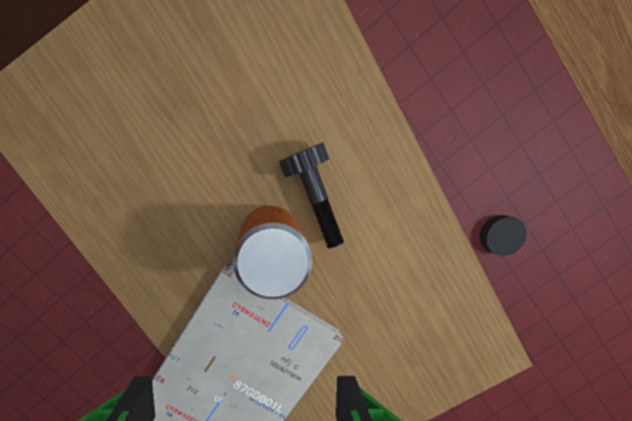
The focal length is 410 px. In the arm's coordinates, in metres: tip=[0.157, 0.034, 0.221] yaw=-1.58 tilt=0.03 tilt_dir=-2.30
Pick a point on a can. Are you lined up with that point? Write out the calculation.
Can: at (271, 254)
Spot straight below the gripper: (254, 254)
Error right in the picture ~ 0.014 m
Error up in the picture ~ -0.001 m
Picture right, in the arm's axes = (cos(yaw), sin(yaw)) = (cos(-1.58), sin(-1.58)) = (-0.009, -1.000)
Picture up, in the arm's axes = (-sin(yaw), cos(yaw)) = (1.000, -0.009)
Move = error right * picture right + error up * picture up = 0.014 * (-0.009, -1.000) + (-0.001) * (1.000, -0.009) = (-0.001, -0.014) m
New position = tip + move = (0.157, 0.034) + (-0.001, -0.014) = (0.156, 0.020) m
Length of the move = sqrt((-0.001)**2 + (-0.014)**2) = 0.014 m
Lined up (within 0.02 m)? 0.014 < 0.02, so yes
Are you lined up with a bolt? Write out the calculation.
Bolt: at (315, 189)
Spot straight below the gripper: (254, 254)
Error right in the picture ~ 0.061 m
Error up in the picture ~ 0.044 m
Picture right, in the arm's axes = (cos(yaw), sin(yaw)) = (cos(-1.58), sin(-1.58)) = (-0.009, -1.000)
Picture up, in the arm's axes = (-sin(yaw), cos(yaw)) = (1.000, -0.009)
Move = error right * picture right + error up * picture up = 0.061 * (-0.009, -1.000) + 0.044 * (1.000, -0.009) = (0.043, -0.061) m
New position = tip + move = (0.157, 0.034) + (0.043, -0.061) = (0.200, -0.027) m
Length of the move = sqrt(0.043**2 + (-0.061)**2) = 0.075 m
Lined up (within 0.02 m)? 0.075 >= 0.02, so no
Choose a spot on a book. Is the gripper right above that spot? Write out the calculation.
Book: at (236, 374)
Spot straight below the gripper: (254, 254)
Error right in the picture ~ -0.026 m
Error up in the picture ~ -0.171 m
Picture right, in the arm's axes = (cos(yaw), sin(yaw)) = (cos(-1.58), sin(-1.58)) = (-0.009, -1.000)
Picture up, in the arm's axes = (-sin(yaw), cos(yaw)) = (1.000, -0.009)
Move = error right * picture right + error up * picture up = -0.026 * (-0.009, -1.000) + (-0.171) * (1.000, -0.009) = (-0.171, 0.028) m
New position = tip + move = (0.157, 0.034) + (-0.171, 0.028) = (-0.014, 0.062) m
Length of the move = sqrt((-0.171)**2 + 0.028**2) = 0.173 m
Lined up (within 0.02 m)? 0.173 >= 0.02, so no
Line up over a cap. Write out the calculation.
Cap: at (503, 235)
Spot straight below the gripper: (254, 254)
Error right in the picture ~ 0.266 m
Error up in the picture ~ -0.010 m (as if seen from straight overhead; perspective puts the point's pixel above the landing spot)
Picture right, in the arm's axes = (cos(yaw), sin(yaw)) = (cos(-1.58), sin(-1.58)) = (-0.009, -1.000)
Picture up, in the arm's axes = (-sin(yaw), cos(yaw)) = (1.000, -0.009)
Move = error right * picture right + error up * picture up = 0.266 * (-0.009, -1.000) + (-0.010) * (1.000, -0.009) = (-0.012, -0.266) m
New position = tip + move = (0.157, 0.034) + (-0.012, -0.266) = (0.145, -0.232) m
Length of the move = sqrt((-0.012)**2 + (-0.266)**2) = 0.266 m
Lined up already (within 0.02 m)? 0.266 >= 0.02, so no
